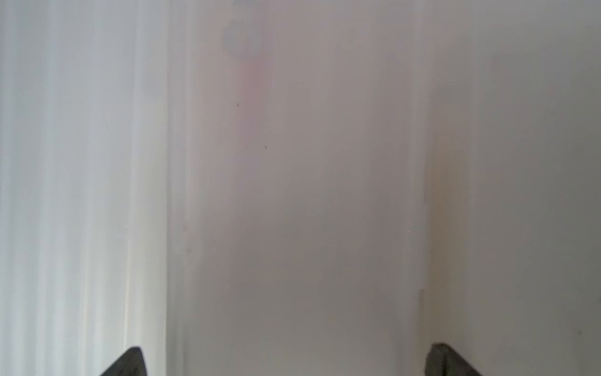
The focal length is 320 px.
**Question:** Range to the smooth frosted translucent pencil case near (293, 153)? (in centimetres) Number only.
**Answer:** 10.4

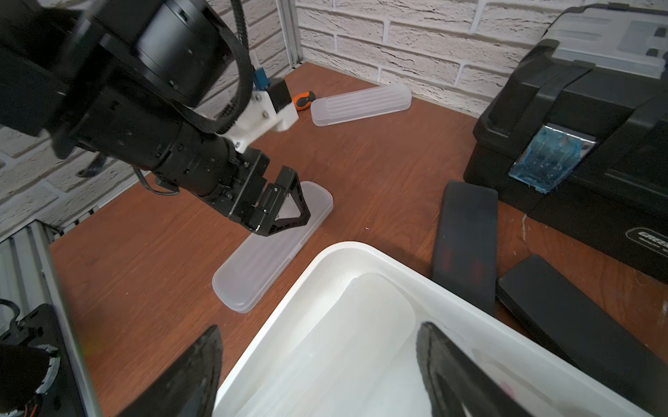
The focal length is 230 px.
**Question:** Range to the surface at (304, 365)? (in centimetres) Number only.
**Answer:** 24.7

